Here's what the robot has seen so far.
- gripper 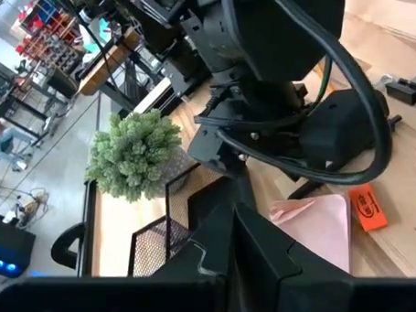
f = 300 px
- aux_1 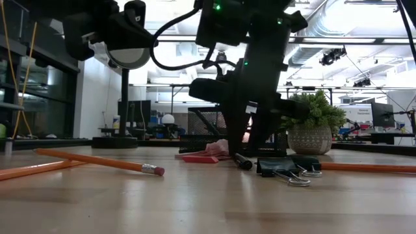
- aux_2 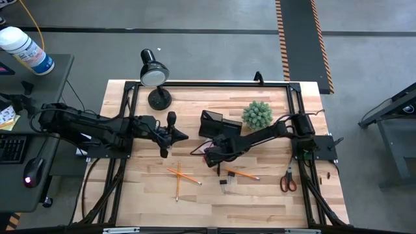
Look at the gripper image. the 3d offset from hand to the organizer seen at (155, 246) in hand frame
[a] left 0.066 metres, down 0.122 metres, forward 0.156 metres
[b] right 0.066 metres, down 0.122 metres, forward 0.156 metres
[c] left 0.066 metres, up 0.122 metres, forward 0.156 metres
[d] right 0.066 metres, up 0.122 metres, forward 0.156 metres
a
